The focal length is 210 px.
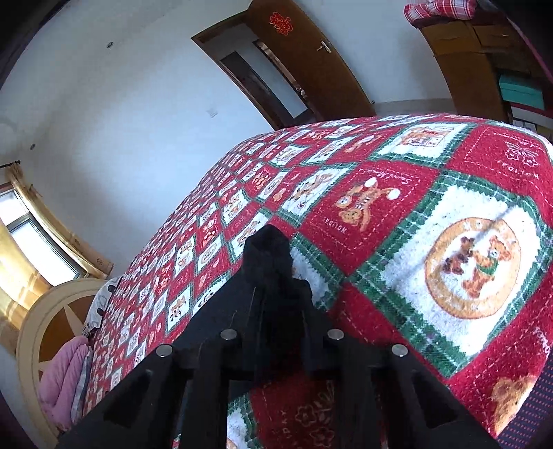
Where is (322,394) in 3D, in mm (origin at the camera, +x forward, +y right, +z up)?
(81, 21, -76)

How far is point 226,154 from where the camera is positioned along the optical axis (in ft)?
4.53

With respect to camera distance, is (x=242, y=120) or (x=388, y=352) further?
(x=242, y=120)

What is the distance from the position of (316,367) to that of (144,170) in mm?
2600

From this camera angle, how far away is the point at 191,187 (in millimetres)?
2275

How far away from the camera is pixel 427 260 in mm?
83

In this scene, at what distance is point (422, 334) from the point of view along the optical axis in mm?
64

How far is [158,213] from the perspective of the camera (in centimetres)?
223.3

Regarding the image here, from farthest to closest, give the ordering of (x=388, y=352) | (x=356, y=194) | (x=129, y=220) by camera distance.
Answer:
(x=129, y=220) → (x=356, y=194) → (x=388, y=352)

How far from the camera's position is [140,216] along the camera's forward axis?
2.15 m

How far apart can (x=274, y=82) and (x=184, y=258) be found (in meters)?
4.21

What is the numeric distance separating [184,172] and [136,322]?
2043 mm

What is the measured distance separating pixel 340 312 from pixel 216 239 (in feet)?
1.31

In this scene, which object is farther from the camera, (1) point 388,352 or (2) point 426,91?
(2) point 426,91

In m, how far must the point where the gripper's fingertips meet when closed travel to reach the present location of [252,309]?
0.04

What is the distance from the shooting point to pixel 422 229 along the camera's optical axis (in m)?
0.09

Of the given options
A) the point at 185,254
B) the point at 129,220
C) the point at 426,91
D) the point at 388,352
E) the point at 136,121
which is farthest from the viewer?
the point at 129,220

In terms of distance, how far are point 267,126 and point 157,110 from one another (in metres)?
1.34

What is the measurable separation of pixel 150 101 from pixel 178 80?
0.40 meters

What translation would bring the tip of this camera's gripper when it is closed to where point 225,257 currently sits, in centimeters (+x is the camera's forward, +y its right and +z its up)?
(20.6, -8.7, 0.4)

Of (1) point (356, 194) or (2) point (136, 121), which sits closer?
(1) point (356, 194)

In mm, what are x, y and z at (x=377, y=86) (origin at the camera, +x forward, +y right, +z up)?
(1575, 1009, 1541)

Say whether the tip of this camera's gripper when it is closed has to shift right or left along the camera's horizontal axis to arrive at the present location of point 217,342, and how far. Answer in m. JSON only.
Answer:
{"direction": "left", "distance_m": 0.024}

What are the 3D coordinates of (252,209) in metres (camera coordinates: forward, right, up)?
(0.420, -0.052, 0.056)

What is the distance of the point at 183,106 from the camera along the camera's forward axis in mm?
1890

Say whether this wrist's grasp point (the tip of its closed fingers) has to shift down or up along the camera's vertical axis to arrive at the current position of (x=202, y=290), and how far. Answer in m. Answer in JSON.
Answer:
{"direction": "down", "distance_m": 0.045}

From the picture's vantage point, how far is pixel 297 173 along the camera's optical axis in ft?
1.12
